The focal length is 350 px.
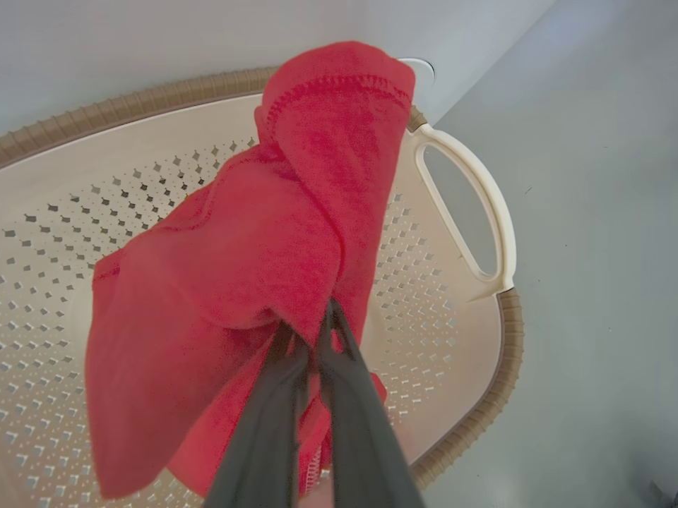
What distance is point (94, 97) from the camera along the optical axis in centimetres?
16.4

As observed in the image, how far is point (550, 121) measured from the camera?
1.533 feet

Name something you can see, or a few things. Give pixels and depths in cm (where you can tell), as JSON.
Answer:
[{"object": "basket", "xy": [13, 152], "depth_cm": 14.8}, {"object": "red garment", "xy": [225, 268]}]

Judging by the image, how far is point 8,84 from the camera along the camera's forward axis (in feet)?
0.45

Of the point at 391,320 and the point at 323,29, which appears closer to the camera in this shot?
the point at 323,29

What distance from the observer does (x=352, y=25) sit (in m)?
0.19

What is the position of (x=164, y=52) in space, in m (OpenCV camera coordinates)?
(-0.084, -0.098, 0.157)

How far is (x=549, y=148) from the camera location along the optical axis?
45.3 centimetres

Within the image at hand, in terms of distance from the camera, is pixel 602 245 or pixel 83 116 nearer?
pixel 83 116

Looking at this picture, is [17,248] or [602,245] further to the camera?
[602,245]

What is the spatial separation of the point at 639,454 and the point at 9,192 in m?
0.62

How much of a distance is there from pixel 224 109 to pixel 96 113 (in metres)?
0.07

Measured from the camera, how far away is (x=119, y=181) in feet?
0.67

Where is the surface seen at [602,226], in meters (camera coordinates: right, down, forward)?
(0.341, -0.035, 0.451)

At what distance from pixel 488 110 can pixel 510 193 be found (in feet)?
0.37

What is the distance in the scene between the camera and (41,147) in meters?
0.15

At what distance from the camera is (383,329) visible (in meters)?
0.28

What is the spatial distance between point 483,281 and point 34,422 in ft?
0.90
